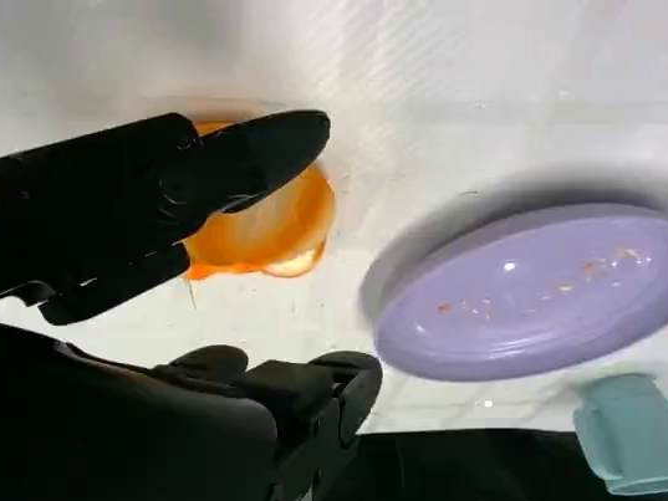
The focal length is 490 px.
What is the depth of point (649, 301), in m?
0.317
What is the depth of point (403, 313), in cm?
32.6
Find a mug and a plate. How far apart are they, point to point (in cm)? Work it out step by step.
Mug: at (630, 434), depth ≈ 43.6 cm
Plate: at (552, 289), depth ≈ 32.0 cm
Difference across the image ≈ 18.6 cm
Depth difference = 43.6 − 32.0 = 11.6 cm
Distance = √(difference across the image² + depth difference²) = √(18.6² + 11.6²) = 21.9 cm
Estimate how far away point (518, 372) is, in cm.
38.0
